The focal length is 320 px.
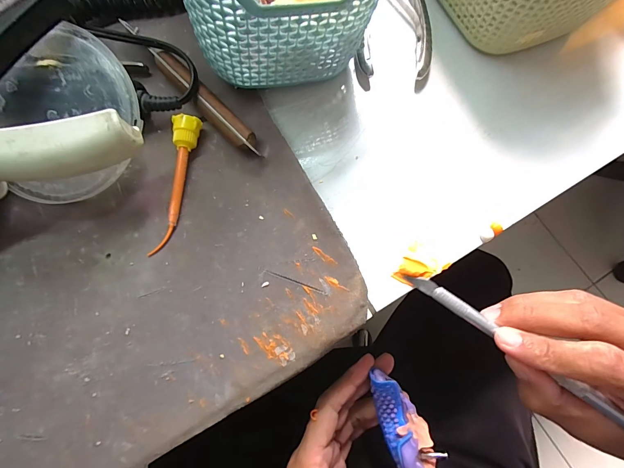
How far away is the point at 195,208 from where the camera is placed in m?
0.200

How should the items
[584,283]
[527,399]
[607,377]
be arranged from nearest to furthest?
[607,377] → [527,399] → [584,283]

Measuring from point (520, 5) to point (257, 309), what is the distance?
24.0 centimetres

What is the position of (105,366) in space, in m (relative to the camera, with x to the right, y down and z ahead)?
(-0.114, 0.073, 0.175)

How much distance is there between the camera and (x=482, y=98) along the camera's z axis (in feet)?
0.740

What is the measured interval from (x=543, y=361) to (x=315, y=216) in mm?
141

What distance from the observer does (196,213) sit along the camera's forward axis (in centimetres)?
19.9

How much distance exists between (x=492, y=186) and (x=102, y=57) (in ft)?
0.839

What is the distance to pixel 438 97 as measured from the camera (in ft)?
0.746

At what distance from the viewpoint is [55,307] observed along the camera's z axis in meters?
0.182

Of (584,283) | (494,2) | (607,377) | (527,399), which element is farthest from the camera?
(584,283)

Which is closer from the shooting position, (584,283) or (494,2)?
(494,2)

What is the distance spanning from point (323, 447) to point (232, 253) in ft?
0.457

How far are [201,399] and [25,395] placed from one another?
9.4 cm

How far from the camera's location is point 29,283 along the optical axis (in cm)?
18.4

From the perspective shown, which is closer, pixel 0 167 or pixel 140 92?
pixel 0 167

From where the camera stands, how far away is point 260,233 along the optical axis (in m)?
0.197

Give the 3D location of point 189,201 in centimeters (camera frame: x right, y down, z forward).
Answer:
(-7.8, -2.1, 20.2)

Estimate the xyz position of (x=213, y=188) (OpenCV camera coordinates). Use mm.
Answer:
(-63, -29, 204)

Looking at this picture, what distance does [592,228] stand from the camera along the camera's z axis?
3.190 feet

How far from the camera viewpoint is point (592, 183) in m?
0.978

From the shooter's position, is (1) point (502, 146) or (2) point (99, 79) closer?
(2) point (99, 79)

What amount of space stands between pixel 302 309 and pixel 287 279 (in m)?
0.020
